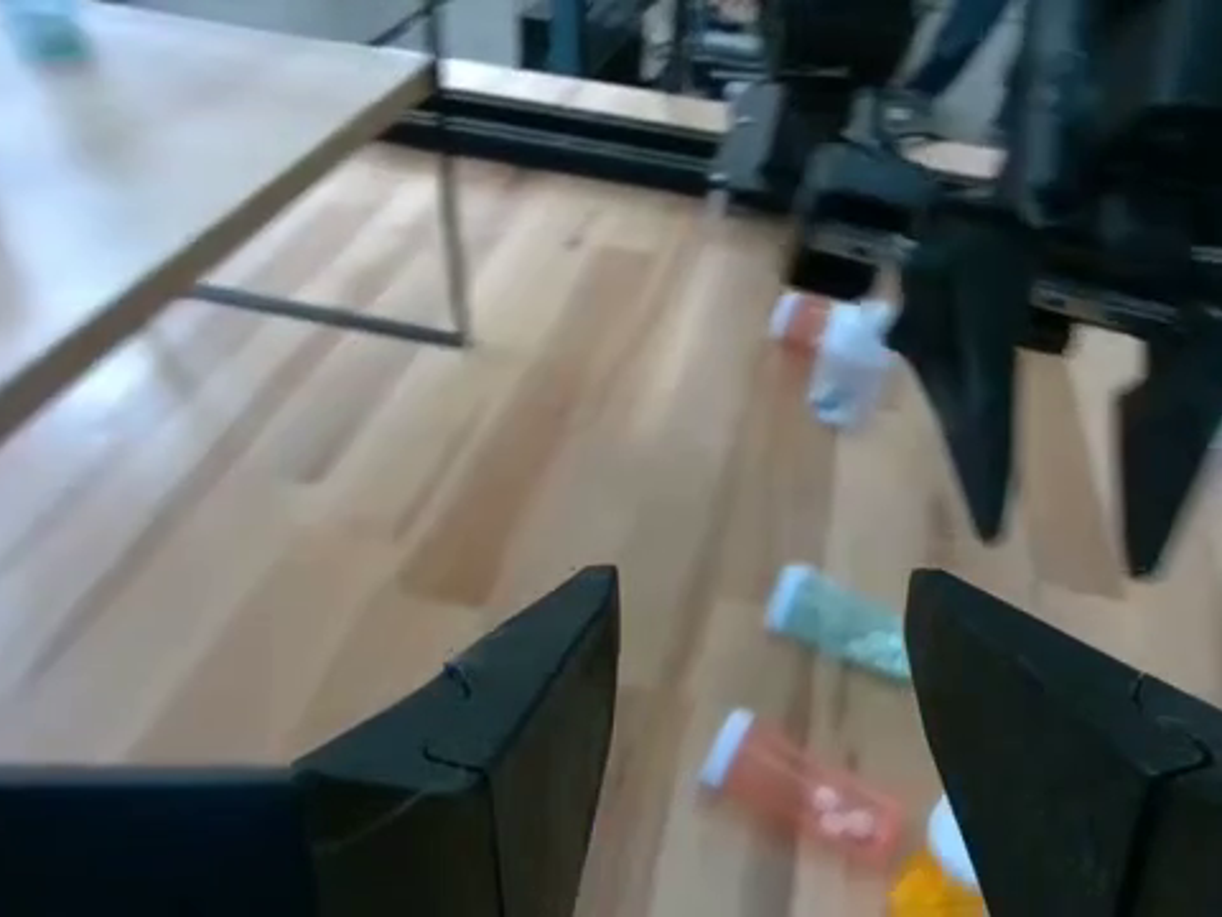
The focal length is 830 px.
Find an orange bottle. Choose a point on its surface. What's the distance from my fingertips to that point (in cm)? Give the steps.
Where the fingertips would meet: at (779, 610), depth ≈ 11.0 cm
Orange bottle: at (803, 798), depth ≈ 27.9 cm
Forward = object depth − fingertip depth = 27.9 − 11.0 = 16.9 cm
Right of the fingertips ≈ 2.4 cm
Down from the fingertips ≈ 9.4 cm
Straight-line distance = √(forward² + right² + down²) = √(16.9² + 2.4² + 9.4²) = 19.5 cm
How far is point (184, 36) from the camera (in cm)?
32.4
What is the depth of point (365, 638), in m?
0.305
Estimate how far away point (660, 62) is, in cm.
235.6
